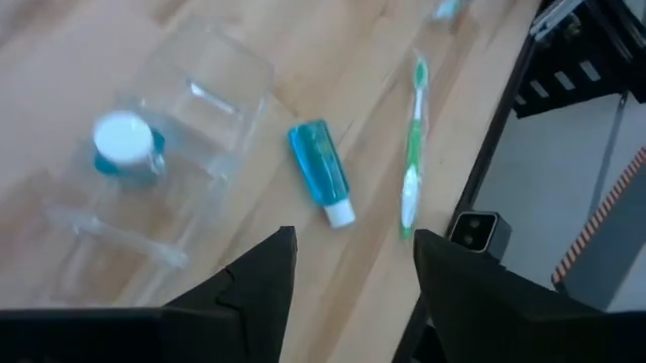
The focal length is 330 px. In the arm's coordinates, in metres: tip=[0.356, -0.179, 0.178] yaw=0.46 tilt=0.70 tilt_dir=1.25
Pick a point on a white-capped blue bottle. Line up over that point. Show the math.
White-capped blue bottle: pixel (124, 142)
Going straight down, the gripper lands at: (229, 233)
Gap right in the image: about -0.071 m
Gap up in the image: about 0.044 m
Image right, in the arm's axes = (cos(yaw), sin(yaw)) = (cos(0.46), sin(0.46)) = (0.896, 0.444)
Image up, in the arm's axes = (-sin(yaw), cos(yaw)) = (-0.444, 0.896)
Move = gap right * image right + gap up * image up = -0.071 * (0.896, 0.444) + 0.044 * (-0.444, 0.896) = (-0.083, 0.008) m
Target = tip + move = (0.356, -0.179) + (-0.083, 0.008) = (0.273, -0.171) m
Distance to move = sqrt((-0.083)^2 + 0.008^2) = 0.083 m
Lined up already (within 0.02 m)? 0.083 >= 0.02, so no
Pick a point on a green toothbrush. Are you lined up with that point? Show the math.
Green toothbrush: pixel (413, 182)
Going straight down, the gripper lands at: (229, 233)
Gap right in the image: about 0.168 m
Gap up in the image: about 0.048 m
Image right, in the arm's axes = (cos(yaw), sin(yaw)) = (cos(0.46), sin(0.46)) = (0.896, 0.444)
Image up, in the arm's axes = (-sin(yaw), cos(yaw)) = (-0.444, 0.896)
Move = gap right * image right + gap up * image up = 0.168 * (0.896, 0.444) + 0.048 * (-0.444, 0.896) = (0.129, 0.118) m
Target = tip + move = (0.356, -0.179) + (0.129, 0.118) = (0.485, -0.061) m
Distance to move = sqrt(0.129^2 + 0.118^2) = 0.175 m
Lined up (within 0.02 m)? 0.175 >= 0.02, so no
